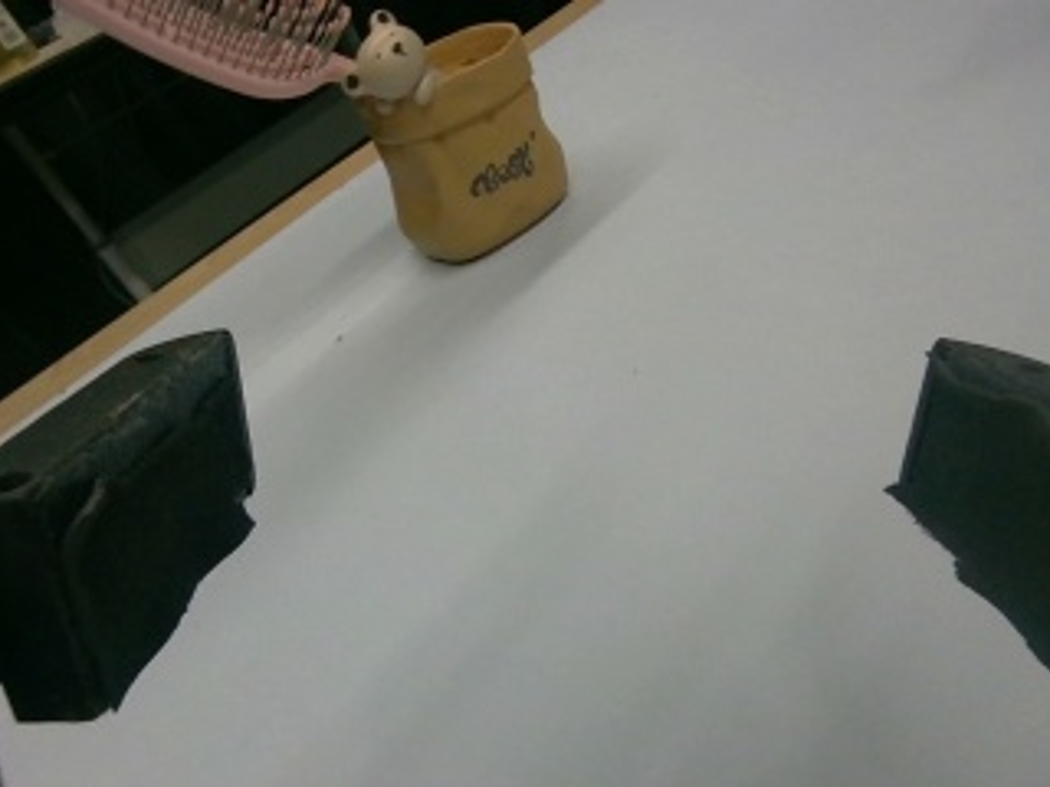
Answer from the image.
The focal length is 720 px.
Q1. Would the pink hairbrush mostly fit inside a crop of the image's right half?
1. yes 2. no
A1. 2. no

Q2. Would the pink hairbrush have to move rightward in the picture to reach its centre?
1. no 2. yes
A2. 2. yes

